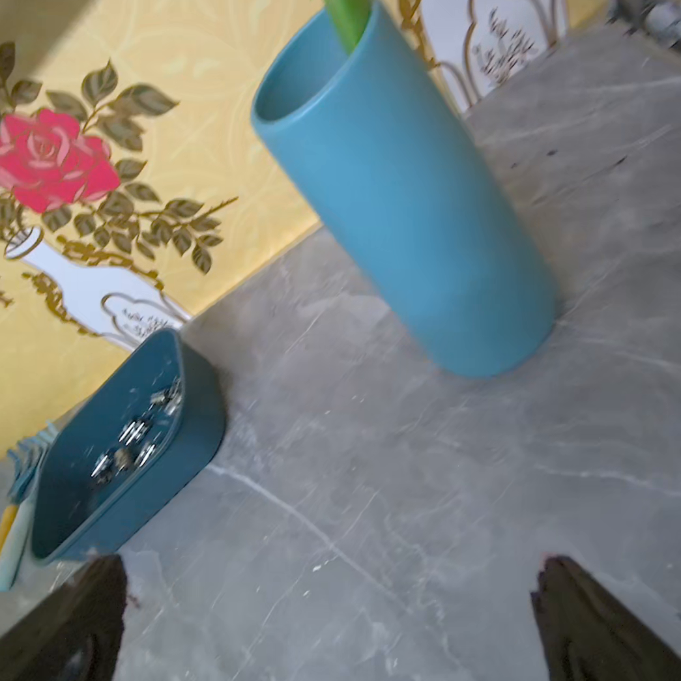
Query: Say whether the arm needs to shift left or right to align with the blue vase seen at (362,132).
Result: right
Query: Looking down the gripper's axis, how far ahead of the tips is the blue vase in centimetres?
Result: around 14.5 cm
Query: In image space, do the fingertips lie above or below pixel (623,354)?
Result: below
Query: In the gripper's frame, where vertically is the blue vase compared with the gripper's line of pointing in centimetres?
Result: up 7.3 cm
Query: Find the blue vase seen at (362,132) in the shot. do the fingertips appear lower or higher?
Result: lower
